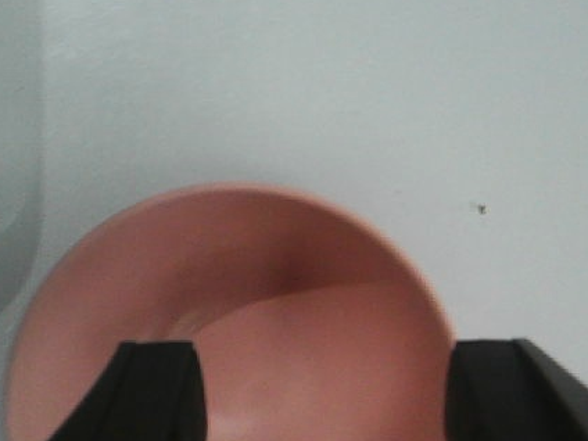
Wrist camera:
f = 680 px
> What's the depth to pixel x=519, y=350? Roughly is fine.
11 cm.
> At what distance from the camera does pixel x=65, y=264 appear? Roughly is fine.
20 cm.
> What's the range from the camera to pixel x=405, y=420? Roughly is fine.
23 cm.
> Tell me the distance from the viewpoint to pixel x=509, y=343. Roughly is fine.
11 cm.
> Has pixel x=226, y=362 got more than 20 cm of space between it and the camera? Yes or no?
Yes.
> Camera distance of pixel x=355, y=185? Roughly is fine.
27 cm.
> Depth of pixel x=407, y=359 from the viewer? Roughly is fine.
24 cm.
